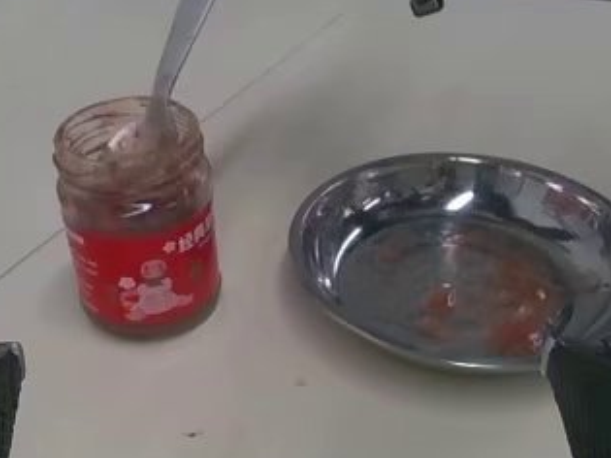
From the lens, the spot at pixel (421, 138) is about 43 cm away.
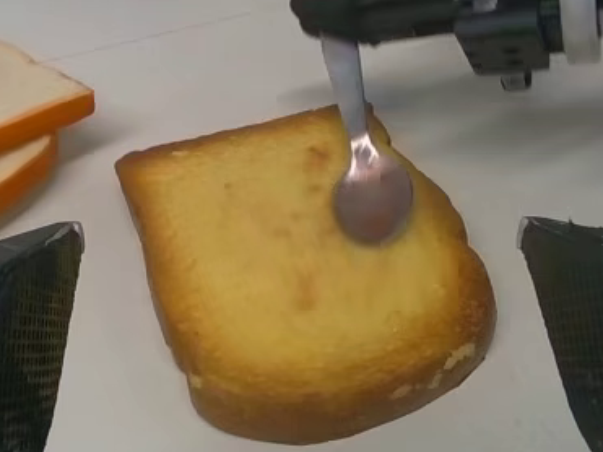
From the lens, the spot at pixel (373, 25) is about 24 cm away.
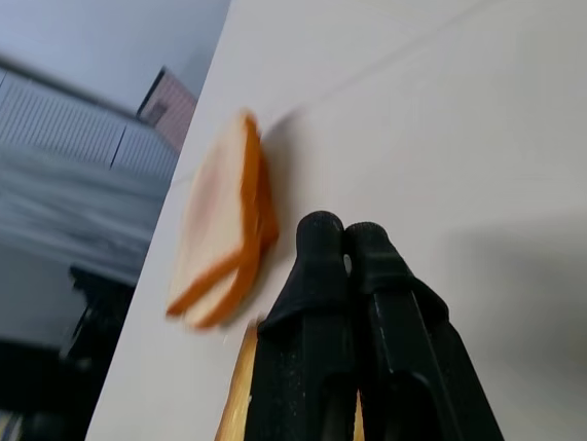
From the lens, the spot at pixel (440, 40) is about 18 cm away.
